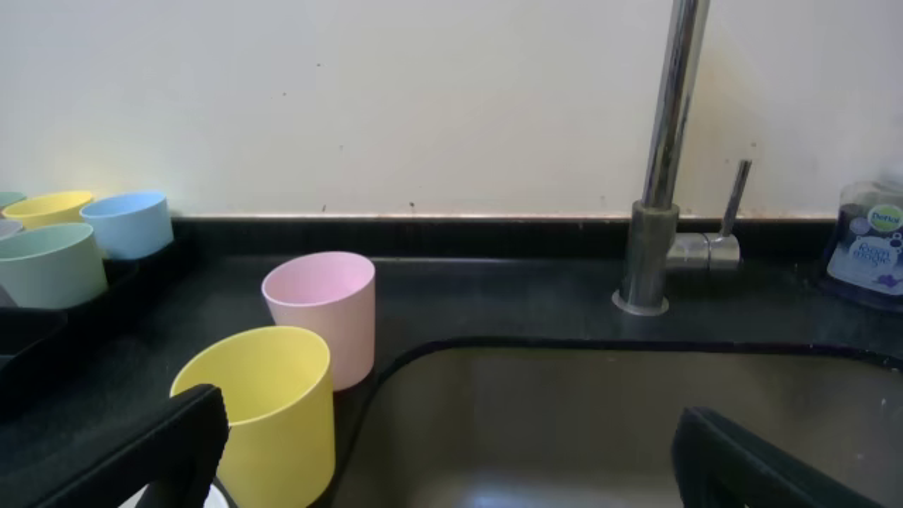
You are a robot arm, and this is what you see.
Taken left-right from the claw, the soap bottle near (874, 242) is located 30.2 centimetres right.
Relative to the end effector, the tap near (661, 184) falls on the right.
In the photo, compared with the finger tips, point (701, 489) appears lower.
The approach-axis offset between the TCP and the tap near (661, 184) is 25.6 centimetres.
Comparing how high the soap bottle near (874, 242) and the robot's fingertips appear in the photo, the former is higher.
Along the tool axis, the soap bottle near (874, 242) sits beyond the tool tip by 24.6 centimetres.
